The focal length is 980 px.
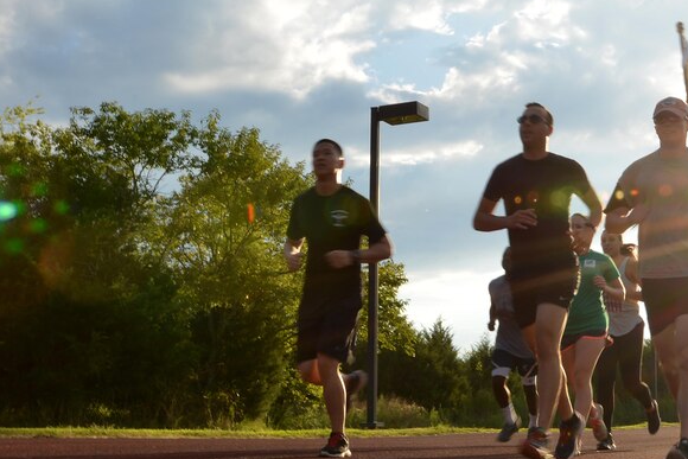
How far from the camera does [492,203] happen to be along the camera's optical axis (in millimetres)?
6724

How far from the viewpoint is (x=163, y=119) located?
155 feet

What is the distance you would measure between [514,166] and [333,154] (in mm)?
1396

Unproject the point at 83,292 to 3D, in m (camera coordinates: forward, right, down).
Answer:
(22.55, -5.72, 1.42)

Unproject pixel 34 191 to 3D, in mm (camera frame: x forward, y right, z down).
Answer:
(39724, -11820, -1412)

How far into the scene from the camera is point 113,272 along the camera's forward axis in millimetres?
25323

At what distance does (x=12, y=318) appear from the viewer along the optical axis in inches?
877

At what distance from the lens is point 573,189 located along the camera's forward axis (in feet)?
21.8

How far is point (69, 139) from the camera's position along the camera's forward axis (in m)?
47.4

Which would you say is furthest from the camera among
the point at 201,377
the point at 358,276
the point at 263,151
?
the point at 263,151

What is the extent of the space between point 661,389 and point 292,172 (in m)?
18.8

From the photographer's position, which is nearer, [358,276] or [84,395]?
[358,276]

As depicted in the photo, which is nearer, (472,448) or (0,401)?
(472,448)

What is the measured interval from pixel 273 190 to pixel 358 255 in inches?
1384

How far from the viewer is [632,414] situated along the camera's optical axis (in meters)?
30.5

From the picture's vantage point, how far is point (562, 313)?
6614mm

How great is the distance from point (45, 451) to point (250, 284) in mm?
29393

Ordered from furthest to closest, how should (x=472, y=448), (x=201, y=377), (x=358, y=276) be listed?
1. (x=201, y=377)
2. (x=472, y=448)
3. (x=358, y=276)

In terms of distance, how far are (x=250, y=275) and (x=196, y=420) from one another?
16.3m

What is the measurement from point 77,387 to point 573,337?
1516 cm

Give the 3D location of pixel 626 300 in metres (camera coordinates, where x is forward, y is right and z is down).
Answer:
(9.28, 2.73, 0.68)

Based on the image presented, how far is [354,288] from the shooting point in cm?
734

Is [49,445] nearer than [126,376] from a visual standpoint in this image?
Yes
